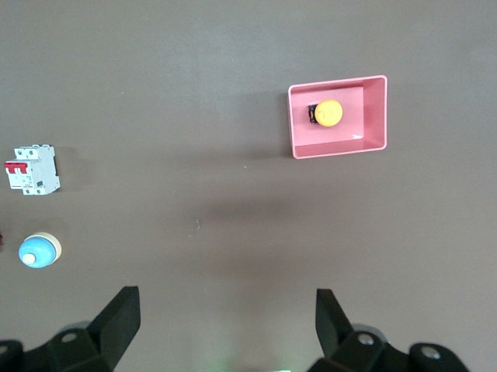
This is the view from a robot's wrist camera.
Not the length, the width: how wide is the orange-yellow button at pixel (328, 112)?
3.8 cm
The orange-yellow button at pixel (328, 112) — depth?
42.7 cm
